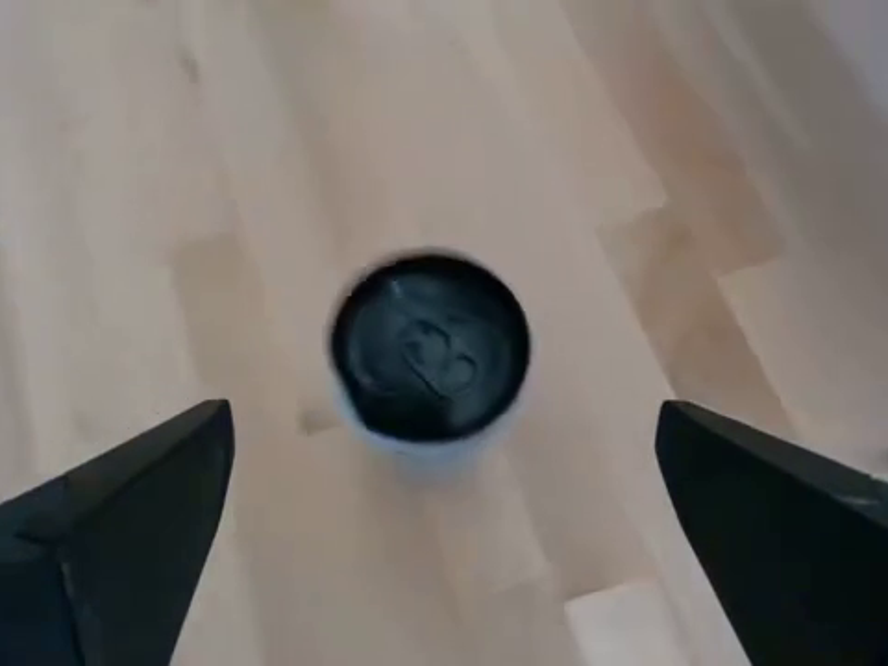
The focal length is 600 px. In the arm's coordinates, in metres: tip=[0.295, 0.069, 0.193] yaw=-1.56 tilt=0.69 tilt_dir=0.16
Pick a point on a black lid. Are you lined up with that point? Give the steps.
Black lid: at (430, 341)
Spot straight below the gripper: (463, 500)
Error right in the picture ≈ -0.006 m
Error up in the picture ≈ 0.032 m
Picture right, in the arm's axes = (cos(yaw), sin(yaw)) = (cos(-1.56), sin(-1.56)) = (0.011, -1.000)
Picture up, in the arm's axes = (-sin(yaw), cos(yaw)) = (1.000, 0.011)
Move = error right × picture right + error up × picture up = -0.006 × (0.011, -1.000) + 0.032 × (1.000, 0.011) = (0.032, 0.006) m
Goal = tip + move = (0.295, 0.069) + (0.032, 0.006) = (0.327, 0.075) m
Distance to move = √(0.032² + 0.006²) = 0.033 m
Lined up (within 0.02 m)? 0.033 ≥ 0.02, so no
